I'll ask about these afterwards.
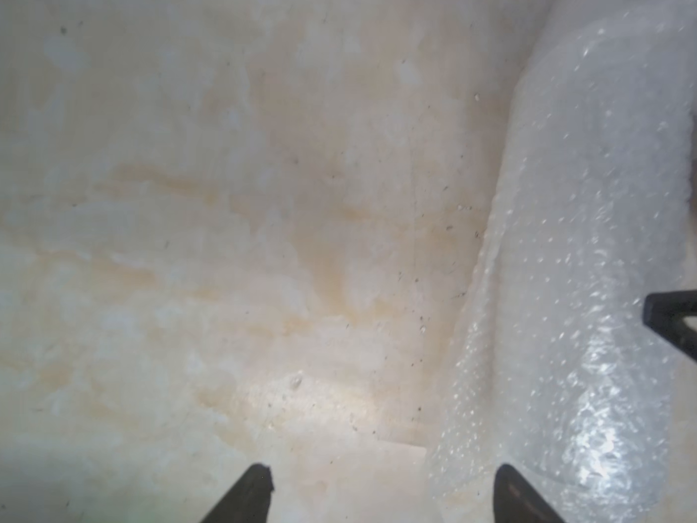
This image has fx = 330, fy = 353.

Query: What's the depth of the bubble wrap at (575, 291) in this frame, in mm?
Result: 156 mm.
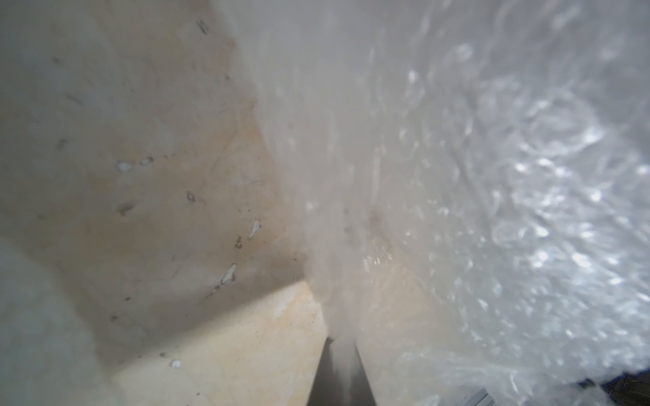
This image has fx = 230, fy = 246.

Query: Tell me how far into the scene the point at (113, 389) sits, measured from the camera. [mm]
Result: 88 mm.
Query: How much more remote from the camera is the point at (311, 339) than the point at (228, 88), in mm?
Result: 45 mm.
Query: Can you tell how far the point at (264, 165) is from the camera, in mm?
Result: 96 mm.
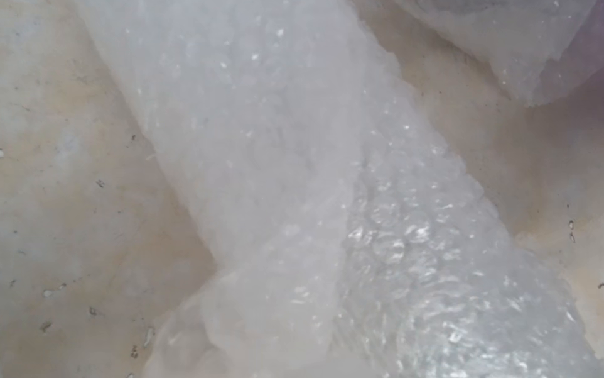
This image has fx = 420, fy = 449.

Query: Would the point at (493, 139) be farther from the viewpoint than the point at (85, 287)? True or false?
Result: True.
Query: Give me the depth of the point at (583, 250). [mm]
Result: 250 mm.
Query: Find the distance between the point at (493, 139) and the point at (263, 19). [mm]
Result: 160 mm.
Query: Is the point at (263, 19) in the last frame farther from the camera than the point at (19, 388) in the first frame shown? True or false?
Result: False.
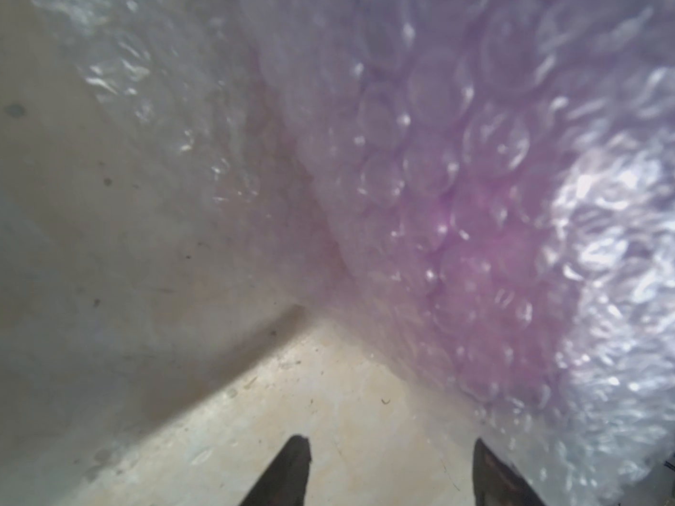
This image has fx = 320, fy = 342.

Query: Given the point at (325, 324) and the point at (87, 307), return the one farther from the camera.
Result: The point at (325, 324).
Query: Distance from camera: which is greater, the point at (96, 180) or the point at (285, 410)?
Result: The point at (285, 410).
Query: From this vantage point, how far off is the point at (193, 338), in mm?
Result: 106 mm.
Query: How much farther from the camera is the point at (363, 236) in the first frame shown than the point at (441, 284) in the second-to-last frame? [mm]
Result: 75 mm.
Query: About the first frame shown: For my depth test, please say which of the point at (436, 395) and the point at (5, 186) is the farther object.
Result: The point at (436, 395).
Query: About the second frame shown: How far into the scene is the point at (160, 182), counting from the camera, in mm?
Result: 81 mm.
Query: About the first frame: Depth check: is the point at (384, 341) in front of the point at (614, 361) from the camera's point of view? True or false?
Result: False.
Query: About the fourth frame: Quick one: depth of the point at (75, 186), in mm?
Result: 87 mm.
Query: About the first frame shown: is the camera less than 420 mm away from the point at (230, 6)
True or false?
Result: True.
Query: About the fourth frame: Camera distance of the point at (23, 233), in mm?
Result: 85 mm.
